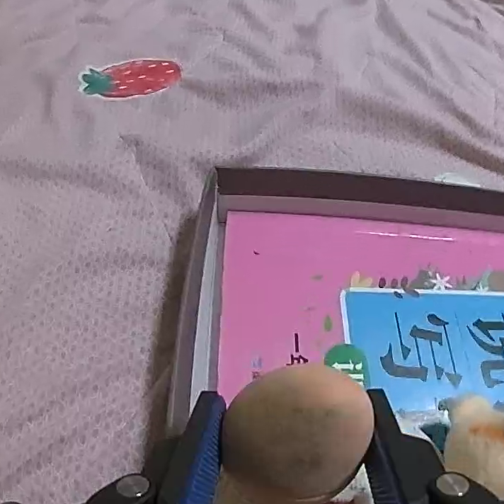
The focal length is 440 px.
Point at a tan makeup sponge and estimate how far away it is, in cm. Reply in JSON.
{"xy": [299, 433], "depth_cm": 9.4}
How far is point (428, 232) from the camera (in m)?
0.241
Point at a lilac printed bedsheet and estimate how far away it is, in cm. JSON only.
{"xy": [15, 220], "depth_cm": 19.4}
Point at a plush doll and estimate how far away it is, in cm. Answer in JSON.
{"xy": [497, 450], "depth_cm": 13.3}
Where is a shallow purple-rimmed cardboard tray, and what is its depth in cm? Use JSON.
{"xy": [427, 195], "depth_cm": 23.2}
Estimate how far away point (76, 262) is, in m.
0.190
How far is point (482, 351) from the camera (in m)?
0.200
